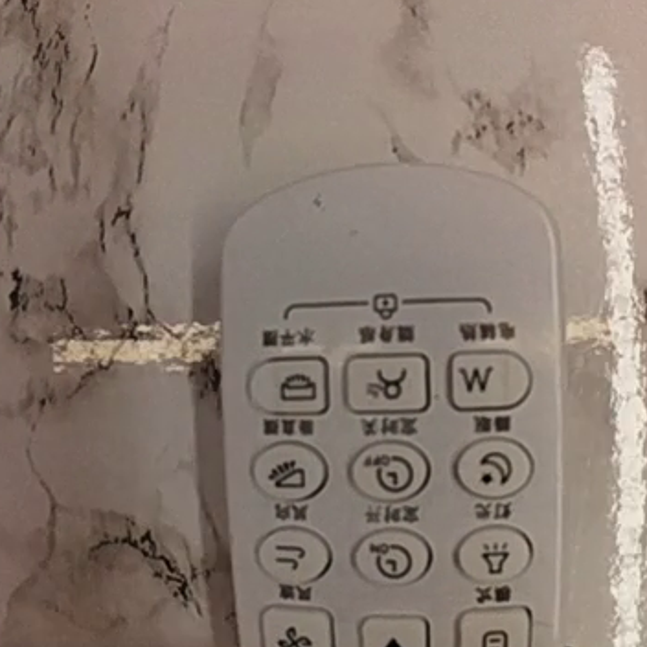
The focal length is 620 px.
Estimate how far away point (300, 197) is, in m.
0.081
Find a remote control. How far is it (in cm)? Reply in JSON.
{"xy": [394, 320], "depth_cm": 7.9}
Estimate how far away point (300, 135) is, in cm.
9.8
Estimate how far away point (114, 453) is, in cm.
9.6
